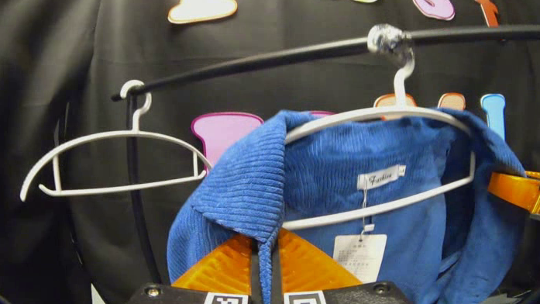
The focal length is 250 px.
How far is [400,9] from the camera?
20.74 inches

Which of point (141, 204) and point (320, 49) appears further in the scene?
point (141, 204)

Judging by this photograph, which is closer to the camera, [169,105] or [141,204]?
[141,204]

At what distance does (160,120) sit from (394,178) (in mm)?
475

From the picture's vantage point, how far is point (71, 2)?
358mm

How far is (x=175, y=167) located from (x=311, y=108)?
33.3cm

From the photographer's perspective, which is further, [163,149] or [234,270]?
[163,149]

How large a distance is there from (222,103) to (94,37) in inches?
16.15

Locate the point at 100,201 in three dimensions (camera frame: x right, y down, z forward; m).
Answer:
(-0.414, 0.160, 0.505)

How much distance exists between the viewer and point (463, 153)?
221 mm

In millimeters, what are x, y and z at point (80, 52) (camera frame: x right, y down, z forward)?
(-463, -250, 424)

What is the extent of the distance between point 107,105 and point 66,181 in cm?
25.6

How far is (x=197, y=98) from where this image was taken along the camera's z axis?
0.506 metres

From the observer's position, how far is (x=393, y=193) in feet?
0.686

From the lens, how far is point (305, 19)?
1.666ft

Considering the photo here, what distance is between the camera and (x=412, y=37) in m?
0.181

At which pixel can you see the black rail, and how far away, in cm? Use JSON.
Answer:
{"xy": [272, 58], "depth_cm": 24.2}

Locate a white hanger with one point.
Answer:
(362,115)

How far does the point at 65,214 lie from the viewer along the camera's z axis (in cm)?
45.8
